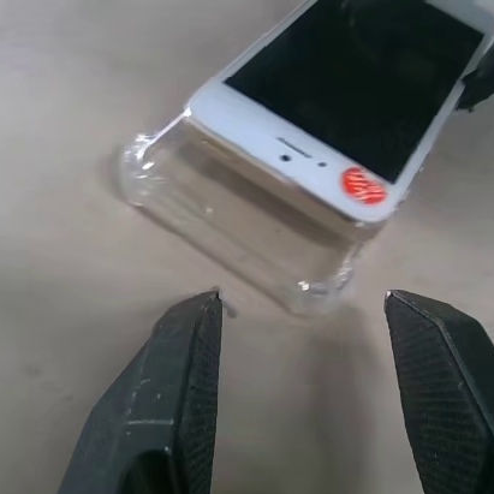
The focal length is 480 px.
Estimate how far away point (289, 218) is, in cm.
12.3
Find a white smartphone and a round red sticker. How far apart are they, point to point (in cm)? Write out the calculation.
White smartphone: pixel (339, 101), depth: about 12.9 cm
Round red sticker: pixel (359, 186), depth: about 11.5 cm
Offset in the image plane: about 2.7 cm
Depth offset = 12.9 - 11.5 = 1.4 cm
Straight-line distance = sqrt(offset in the image plane^2 + depth offset^2) = sqrt(2.7^2 + 1.4^2) = 3.0 cm
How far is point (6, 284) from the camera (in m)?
0.096
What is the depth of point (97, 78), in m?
0.129
